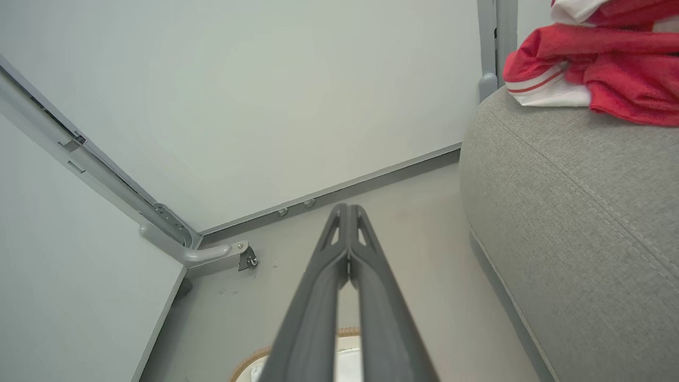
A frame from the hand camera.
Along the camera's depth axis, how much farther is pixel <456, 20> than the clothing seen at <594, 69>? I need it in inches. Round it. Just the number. 12
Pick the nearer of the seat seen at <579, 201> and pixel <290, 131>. seat seen at <579, 201>
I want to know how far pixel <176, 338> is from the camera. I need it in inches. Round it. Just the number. 27
